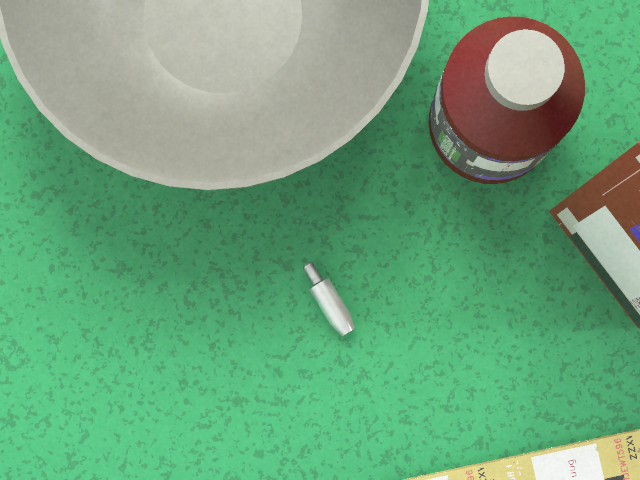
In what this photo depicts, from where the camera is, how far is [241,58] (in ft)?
2.384

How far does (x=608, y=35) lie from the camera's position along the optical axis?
0.732 m

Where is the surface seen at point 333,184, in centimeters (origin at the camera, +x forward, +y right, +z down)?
(72.5, 0.6, -2.6)

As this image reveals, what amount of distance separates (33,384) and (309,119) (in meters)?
0.179

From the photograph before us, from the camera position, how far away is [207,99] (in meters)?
0.724

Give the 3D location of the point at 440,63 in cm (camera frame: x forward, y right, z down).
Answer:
(73.0, 5.7, -8.4)

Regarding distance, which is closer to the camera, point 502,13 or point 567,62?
point 567,62

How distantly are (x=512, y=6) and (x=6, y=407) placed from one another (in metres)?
0.305

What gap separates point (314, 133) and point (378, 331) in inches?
3.90

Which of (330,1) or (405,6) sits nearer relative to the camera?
(405,6)

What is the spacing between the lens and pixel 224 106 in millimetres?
722

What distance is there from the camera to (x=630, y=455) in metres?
0.701

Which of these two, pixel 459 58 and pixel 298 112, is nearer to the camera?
pixel 459 58

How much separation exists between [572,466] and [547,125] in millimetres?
169

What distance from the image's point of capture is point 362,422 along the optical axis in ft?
2.344

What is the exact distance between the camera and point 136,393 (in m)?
0.716

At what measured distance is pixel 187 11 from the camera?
0.729 metres
